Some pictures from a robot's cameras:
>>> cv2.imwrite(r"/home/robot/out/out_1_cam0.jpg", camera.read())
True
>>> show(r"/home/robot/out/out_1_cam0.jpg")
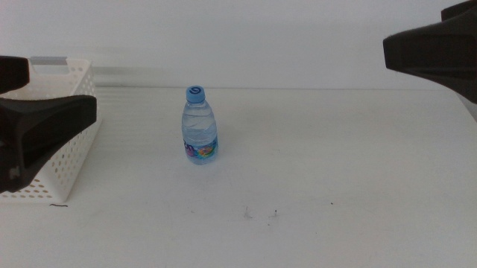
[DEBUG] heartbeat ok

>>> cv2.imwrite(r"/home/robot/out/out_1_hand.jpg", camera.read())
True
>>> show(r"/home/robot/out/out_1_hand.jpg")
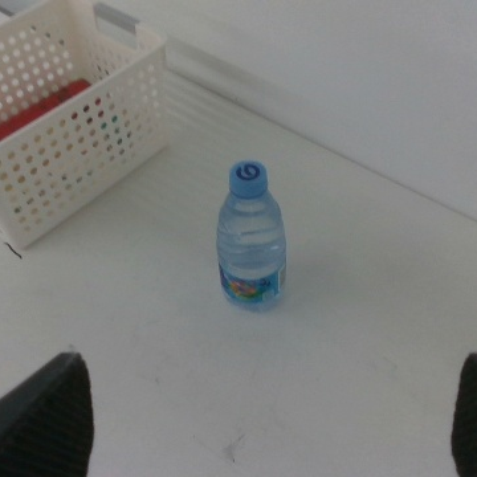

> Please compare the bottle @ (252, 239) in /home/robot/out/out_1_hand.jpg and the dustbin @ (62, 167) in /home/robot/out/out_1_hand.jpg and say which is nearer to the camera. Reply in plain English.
It looks like the bottle is nearer.
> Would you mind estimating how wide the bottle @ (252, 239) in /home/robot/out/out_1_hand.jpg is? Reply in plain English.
Probably around 0.060 m.
